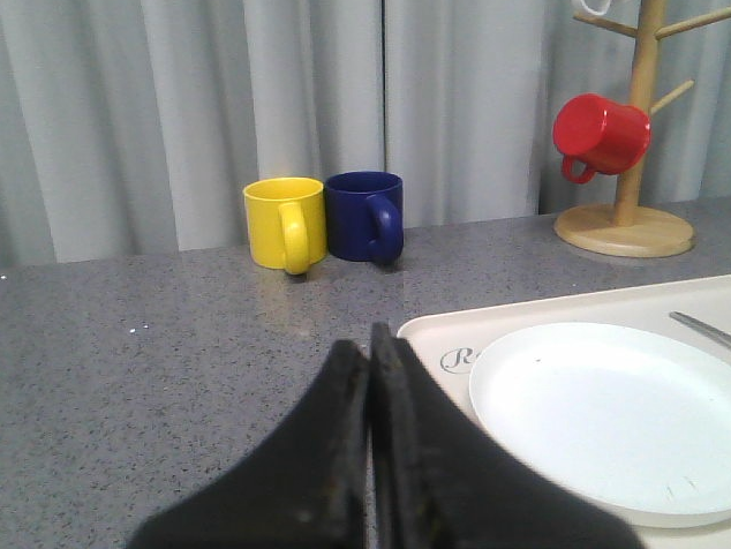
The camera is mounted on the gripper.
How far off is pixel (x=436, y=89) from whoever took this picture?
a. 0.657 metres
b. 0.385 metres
a
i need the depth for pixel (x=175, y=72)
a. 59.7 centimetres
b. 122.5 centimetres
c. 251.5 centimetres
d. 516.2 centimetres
a
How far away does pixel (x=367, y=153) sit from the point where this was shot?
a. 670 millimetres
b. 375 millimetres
a
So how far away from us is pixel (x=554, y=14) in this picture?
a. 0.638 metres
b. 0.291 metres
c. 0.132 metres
a
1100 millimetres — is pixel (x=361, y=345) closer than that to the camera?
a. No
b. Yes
b
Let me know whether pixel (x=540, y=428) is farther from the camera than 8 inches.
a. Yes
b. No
a
